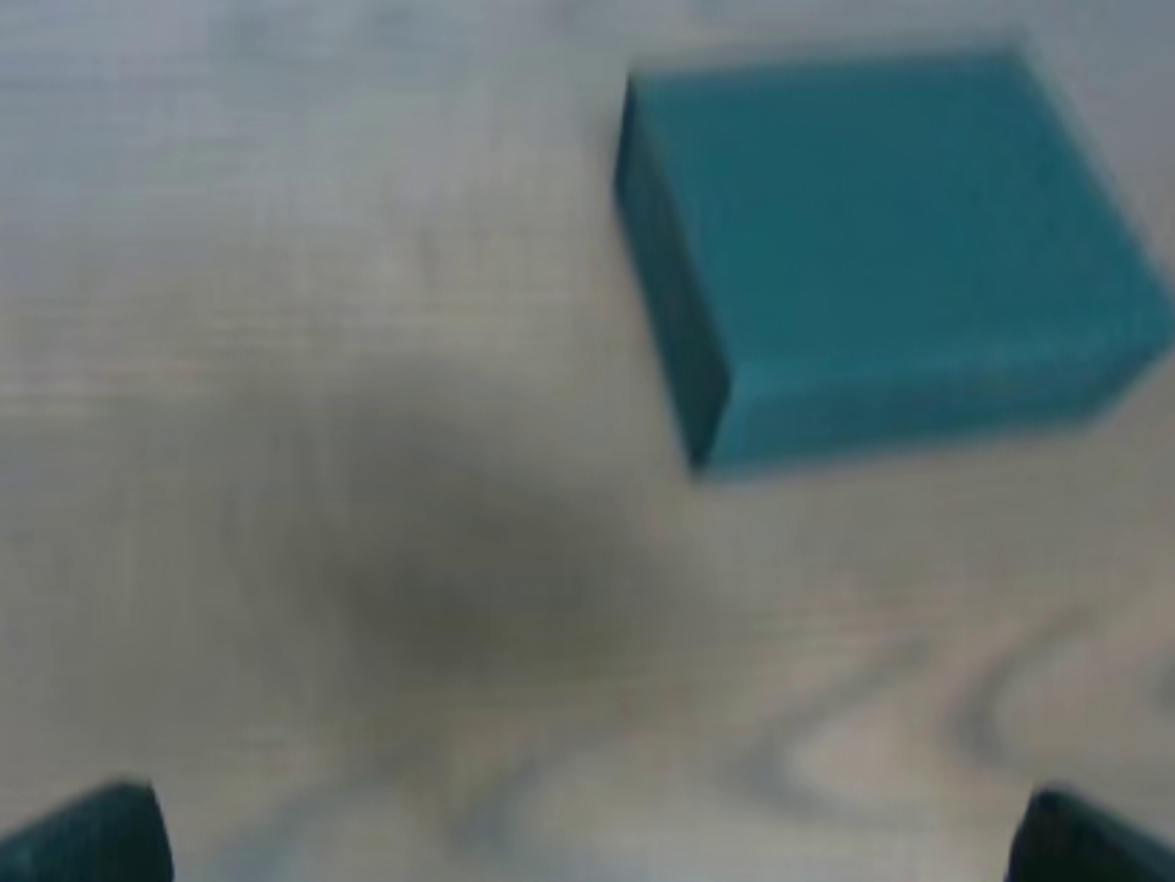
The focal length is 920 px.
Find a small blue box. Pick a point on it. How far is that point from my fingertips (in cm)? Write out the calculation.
Where the fingertips would meet: at (573, 833), depth: about 9.5 cm
Small blue box: at (903, 291), depth: about 37.4 cm
Ahead = object depth - fingertip depth = 37.4 - 9.5 = 27.9 cm
Right of the fingertips: about 13.2 cm
Down from the fingertips: about -12.3 cm
Straight-line distance = sqrt(ahead^2 + right^2 + down^2) = sqrt(27.9^2 + 13.2^2 + (-12.3)^2) = 33.2 cm
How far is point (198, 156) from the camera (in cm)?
48.8
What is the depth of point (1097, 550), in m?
0.42
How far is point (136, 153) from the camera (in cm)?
48.6
